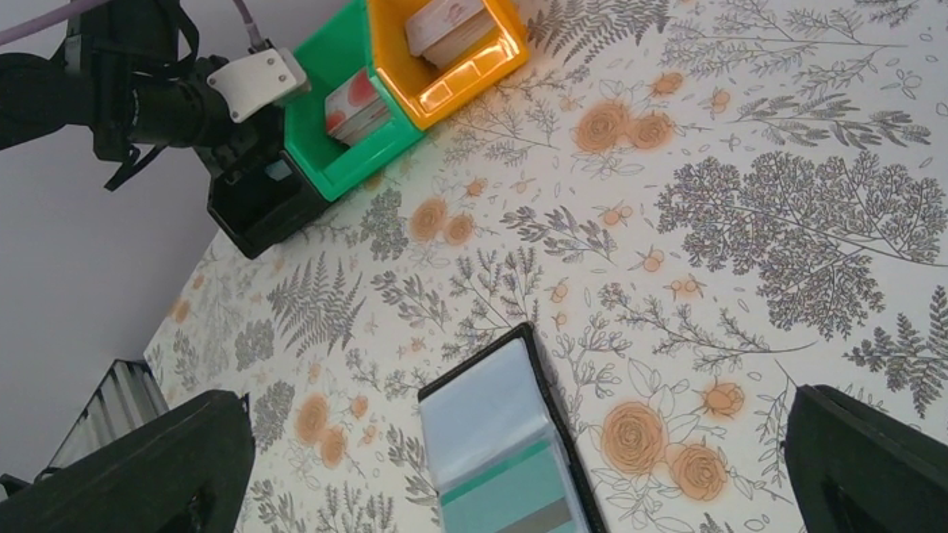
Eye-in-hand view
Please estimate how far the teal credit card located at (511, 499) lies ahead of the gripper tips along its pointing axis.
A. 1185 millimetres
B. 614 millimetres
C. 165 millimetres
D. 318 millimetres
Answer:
C. 165 millimetres
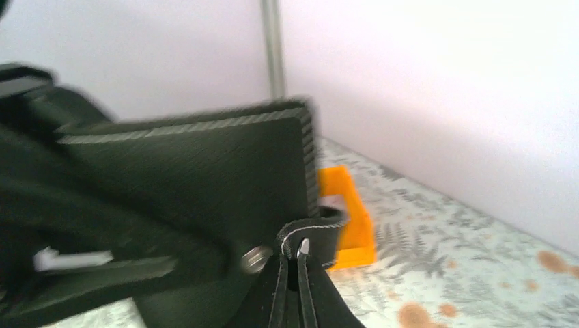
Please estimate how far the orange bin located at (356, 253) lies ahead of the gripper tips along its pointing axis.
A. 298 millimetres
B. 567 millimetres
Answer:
A. 298 millimetres
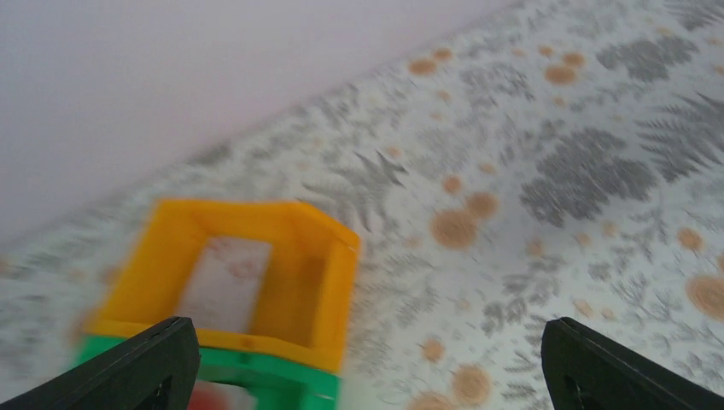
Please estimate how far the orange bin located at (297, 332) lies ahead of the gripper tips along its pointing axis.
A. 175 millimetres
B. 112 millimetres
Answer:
A. 175 millimetres
